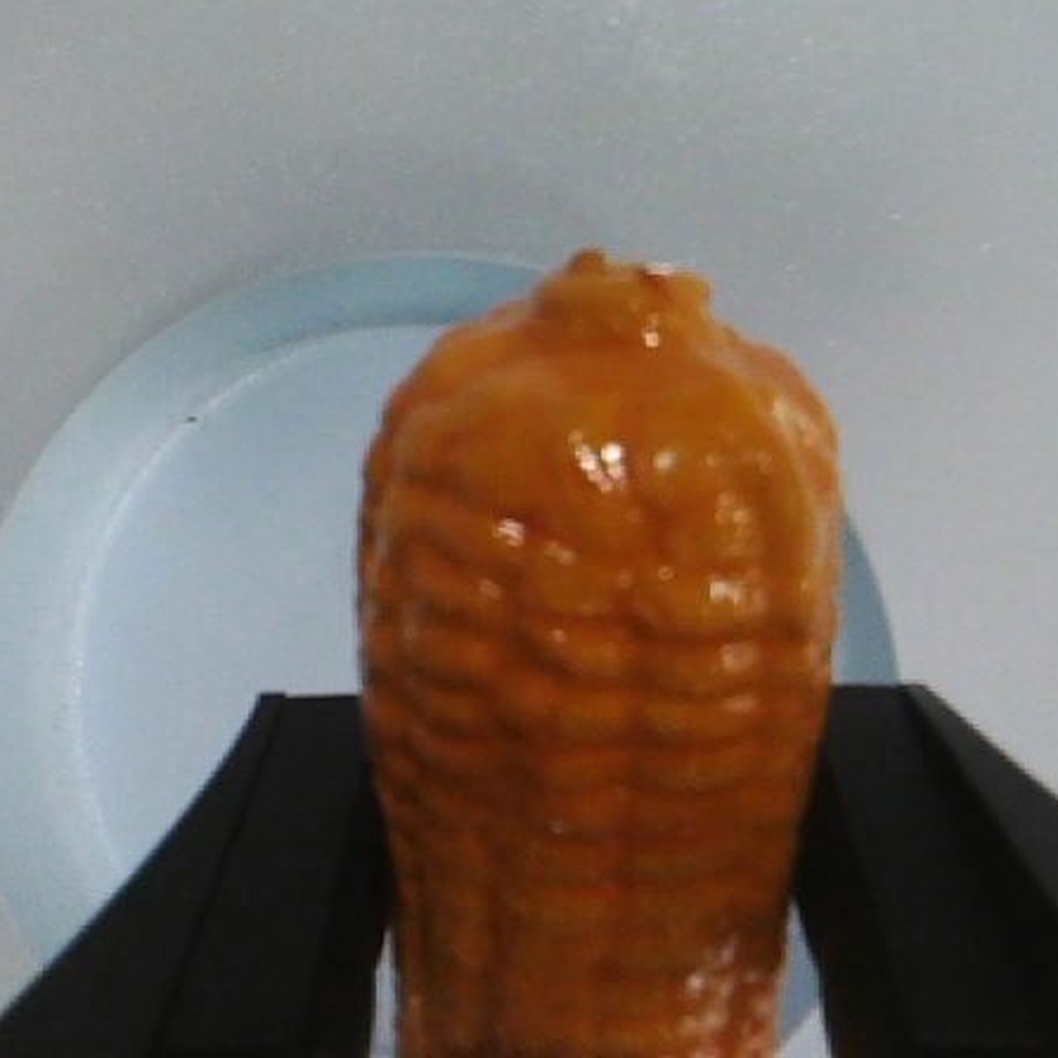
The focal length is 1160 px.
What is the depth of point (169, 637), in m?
0.25
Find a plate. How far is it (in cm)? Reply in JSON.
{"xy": [169, 578], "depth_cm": 24.7}
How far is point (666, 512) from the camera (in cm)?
8.9
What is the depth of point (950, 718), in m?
0.10
